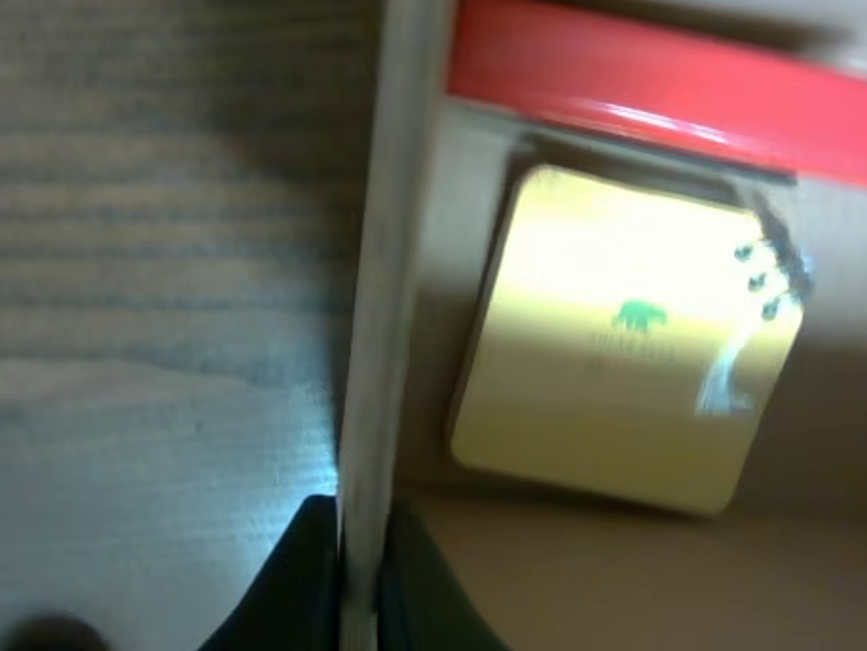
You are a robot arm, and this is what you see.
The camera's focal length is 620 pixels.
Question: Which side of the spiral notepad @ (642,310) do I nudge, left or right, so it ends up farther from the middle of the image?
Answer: left

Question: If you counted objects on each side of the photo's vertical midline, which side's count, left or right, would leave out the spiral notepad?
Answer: left

